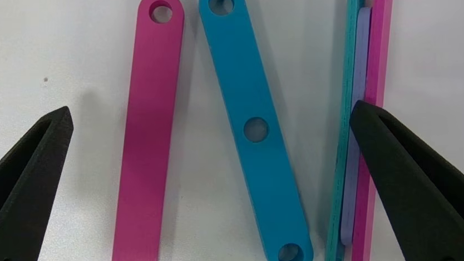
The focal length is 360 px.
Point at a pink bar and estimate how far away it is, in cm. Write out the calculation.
Position in the image: (157, 37)
Edges: (122, 152), (168, 157)
Size in the image = sqrt((168 - 122)^2 + (157 - 152)^2) = 46 px
True size ≈ 1.8 cm
Depth = focal length * true size / size in the image = 360 * 1.8 / 46 = 14.1 cm
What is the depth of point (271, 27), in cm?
14.5
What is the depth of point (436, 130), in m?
0.144
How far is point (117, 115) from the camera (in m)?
0.147
